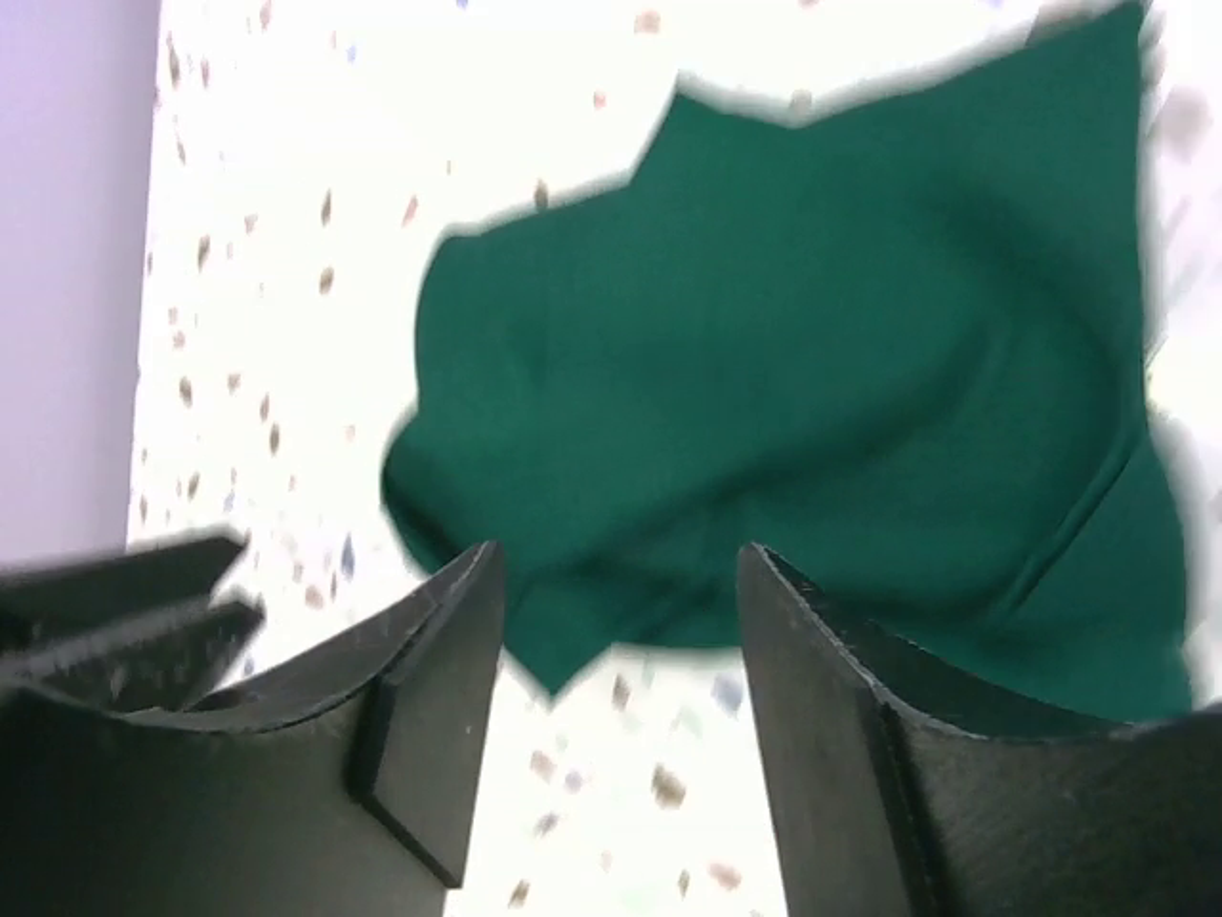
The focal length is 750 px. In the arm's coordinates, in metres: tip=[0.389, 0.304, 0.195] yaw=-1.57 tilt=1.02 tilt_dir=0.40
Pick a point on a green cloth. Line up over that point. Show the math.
Green cloth: pixel (842, 342)
Spot straight below the gripper: (789, 535)
Error right in the picture: about 0.019 m
Error up in the picture: about 0.057 m
Picture right, in the arm's axes = (cos(yaw), sin(yaw)) = (cos(-1.57), sin(-1.57)) = (0.001, -1.000)
Picture up, in the arm's axes = (-sin(yaw), cos(yaw)) = (1.000, 0.001)
Move = error right * picture right + error up * picture up = 0.019 * (0.001, -1.000) + 0.057 * (1.000, 0.001) = (0.057, -0.019) m
New position = tip + move = (0.389, 0.304) + (0.057, -0.019) = (0.446, 0.285) m
Length of the move = sqrt(0.057^2 + (-0.019)^2) = 0.060 m
Lined up before moving (within 0.02 m)? 0.060 >= 0.02, so no
